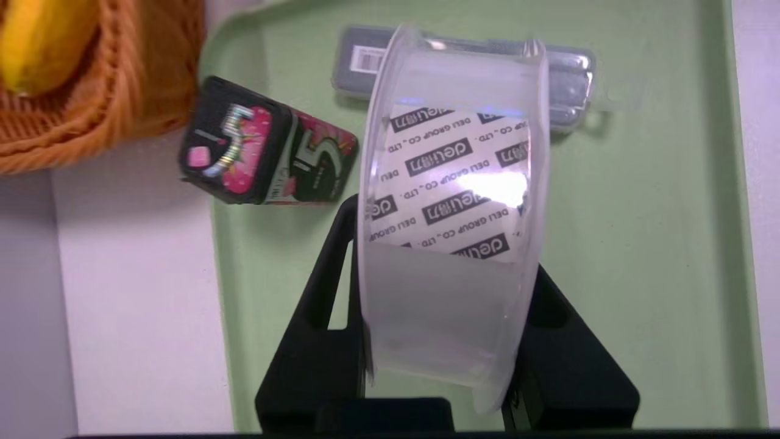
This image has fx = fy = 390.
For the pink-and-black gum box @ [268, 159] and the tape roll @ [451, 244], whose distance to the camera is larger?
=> pink-and-black gum box
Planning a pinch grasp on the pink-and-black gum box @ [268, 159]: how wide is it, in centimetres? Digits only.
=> 4.2
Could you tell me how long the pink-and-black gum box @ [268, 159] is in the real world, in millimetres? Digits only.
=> 81
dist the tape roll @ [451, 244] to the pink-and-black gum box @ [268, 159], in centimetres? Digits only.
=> 9.8
